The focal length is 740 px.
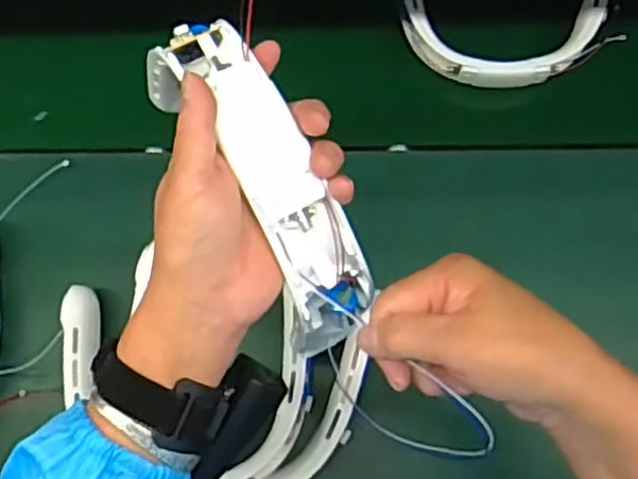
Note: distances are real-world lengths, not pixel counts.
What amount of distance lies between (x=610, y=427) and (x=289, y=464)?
14.04 inches

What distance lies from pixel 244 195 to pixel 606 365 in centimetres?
19.4

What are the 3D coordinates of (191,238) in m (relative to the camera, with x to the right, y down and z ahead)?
(-0.062, -0.001, 0.356)

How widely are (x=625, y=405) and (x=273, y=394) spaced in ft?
0.62

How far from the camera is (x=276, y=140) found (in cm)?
38.3

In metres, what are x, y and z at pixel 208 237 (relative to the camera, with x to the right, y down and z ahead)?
(-0.054, -0.001, 0.360)

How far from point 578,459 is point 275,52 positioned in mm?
269

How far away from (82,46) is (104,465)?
0.57m

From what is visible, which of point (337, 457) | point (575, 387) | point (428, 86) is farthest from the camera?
point (428, 86)

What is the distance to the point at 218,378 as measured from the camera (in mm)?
396

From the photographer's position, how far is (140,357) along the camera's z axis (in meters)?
0.38

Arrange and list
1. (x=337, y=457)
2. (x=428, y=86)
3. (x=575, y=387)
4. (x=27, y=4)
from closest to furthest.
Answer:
(x=575, y=387), (x=337, y=457), (x=27, y=4), (x=428, y=86)

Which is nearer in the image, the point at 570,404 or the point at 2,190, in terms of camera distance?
the point at 570,404

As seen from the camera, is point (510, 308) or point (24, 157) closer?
point (510, 308)

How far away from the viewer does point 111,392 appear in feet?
1.25

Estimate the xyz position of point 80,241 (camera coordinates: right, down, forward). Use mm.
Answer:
(-247, 2, 753)

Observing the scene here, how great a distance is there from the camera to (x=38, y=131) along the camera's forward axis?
0.80 m

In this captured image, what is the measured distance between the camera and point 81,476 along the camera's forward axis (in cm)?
36.3

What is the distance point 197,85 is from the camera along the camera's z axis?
14.42 inches

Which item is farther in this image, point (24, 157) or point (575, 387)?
point (24, 157)

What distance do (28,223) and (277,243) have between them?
1.493 ft

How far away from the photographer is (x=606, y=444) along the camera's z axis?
36.7 cm

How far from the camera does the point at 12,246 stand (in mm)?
746
